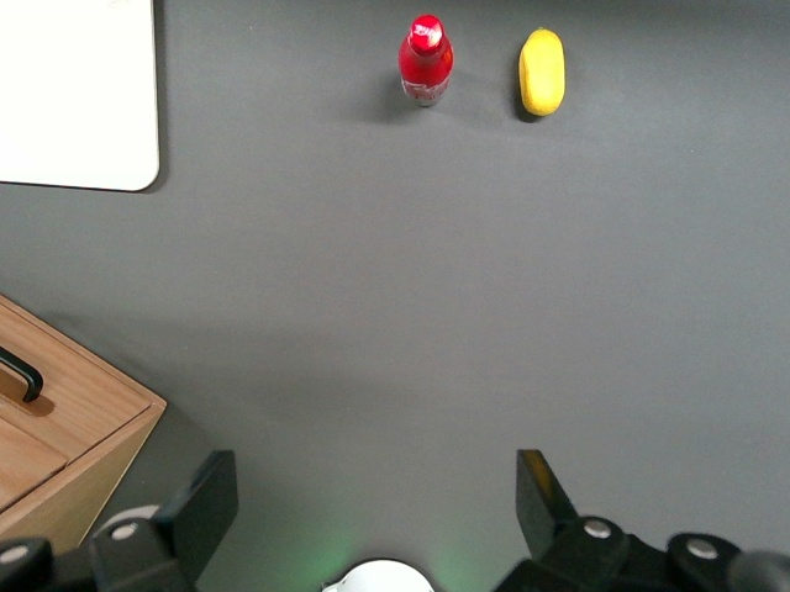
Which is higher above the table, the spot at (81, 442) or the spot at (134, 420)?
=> the spot at (81, 442)
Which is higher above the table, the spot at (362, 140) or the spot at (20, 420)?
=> the spot at (20, 420)
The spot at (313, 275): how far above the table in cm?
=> approx. 0.0 cm
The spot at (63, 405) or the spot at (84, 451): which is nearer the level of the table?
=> the spot at (63, 405)
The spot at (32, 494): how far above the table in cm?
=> approx. 20.5 cm
